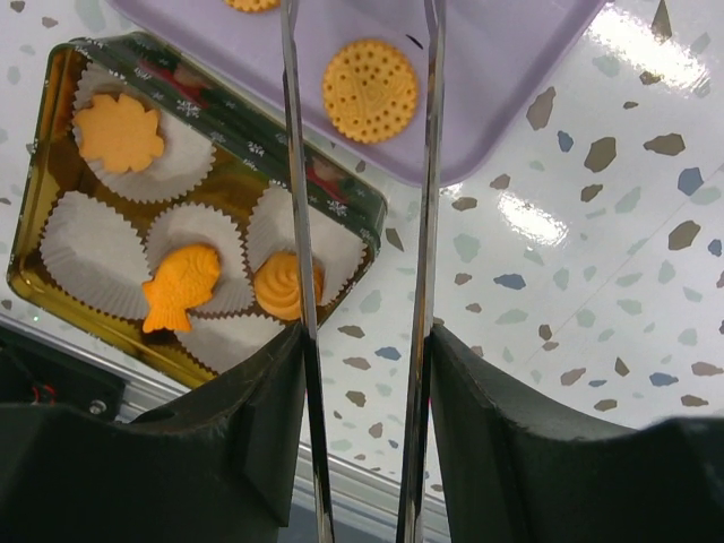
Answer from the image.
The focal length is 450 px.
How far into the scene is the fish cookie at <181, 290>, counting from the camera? 0.274 m
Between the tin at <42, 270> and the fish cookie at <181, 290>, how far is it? 0.096 m
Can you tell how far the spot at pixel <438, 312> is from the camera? 0.301 m
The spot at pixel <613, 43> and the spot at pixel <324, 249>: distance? 0.181 m
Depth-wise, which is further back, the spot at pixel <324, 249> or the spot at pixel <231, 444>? The spot at pixel <324, 249>
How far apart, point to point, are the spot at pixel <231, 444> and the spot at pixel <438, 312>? 0.243 m
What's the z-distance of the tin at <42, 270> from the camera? 0.283 m
